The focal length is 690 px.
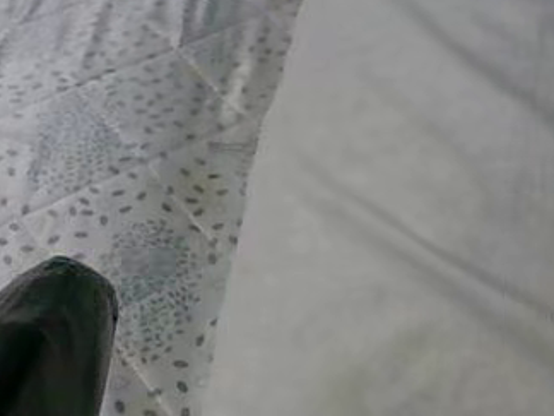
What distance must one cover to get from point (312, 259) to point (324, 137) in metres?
0.07

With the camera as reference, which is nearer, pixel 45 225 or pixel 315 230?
pixel 315 230

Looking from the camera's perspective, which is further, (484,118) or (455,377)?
(484,118)

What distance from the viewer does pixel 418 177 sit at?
31.6cm

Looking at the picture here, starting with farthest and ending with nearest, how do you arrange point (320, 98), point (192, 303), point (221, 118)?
point (221, 118) > point (192, 303) > point (320, 98)

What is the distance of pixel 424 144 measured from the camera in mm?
326

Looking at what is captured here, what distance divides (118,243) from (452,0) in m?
0.26

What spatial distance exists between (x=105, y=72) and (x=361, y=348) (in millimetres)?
381

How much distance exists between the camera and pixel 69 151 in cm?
51.8

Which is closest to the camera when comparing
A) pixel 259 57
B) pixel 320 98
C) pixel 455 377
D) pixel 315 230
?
pixel 455 377

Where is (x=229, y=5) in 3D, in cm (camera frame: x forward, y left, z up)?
(64.1, 4.1, 17.9)

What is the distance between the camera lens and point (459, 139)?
32.1 centimetres

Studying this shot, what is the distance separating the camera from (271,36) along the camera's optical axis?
2.026ft

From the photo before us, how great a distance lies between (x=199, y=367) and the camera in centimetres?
41.2

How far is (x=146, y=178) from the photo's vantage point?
505 millimetres

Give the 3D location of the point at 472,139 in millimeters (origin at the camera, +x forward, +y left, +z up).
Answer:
(319, -90, 31)

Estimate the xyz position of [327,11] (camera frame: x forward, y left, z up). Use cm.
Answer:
(43.9, -3.2, 12.0)

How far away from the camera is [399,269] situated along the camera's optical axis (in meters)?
0.29

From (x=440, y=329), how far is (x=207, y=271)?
21.5 cm

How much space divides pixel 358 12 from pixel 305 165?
0.368 feet

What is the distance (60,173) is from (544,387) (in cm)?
36.9

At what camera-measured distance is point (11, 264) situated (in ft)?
1.48
